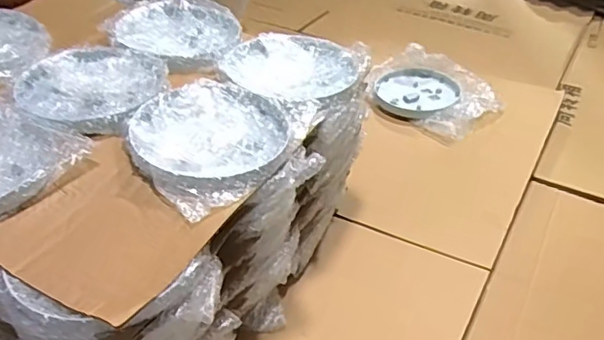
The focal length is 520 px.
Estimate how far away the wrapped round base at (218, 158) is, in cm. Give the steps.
Endpoints: (161, 196), (268, 99)
Actual span ~ 12.6 cm
Span in the image = sqrt((268 - 161)**2 + (196 - 99)**2) = 144 px
Distance from the camera = focal length * actual span / span in the image = 520 * 12.6 / 144 = 45.5 cm
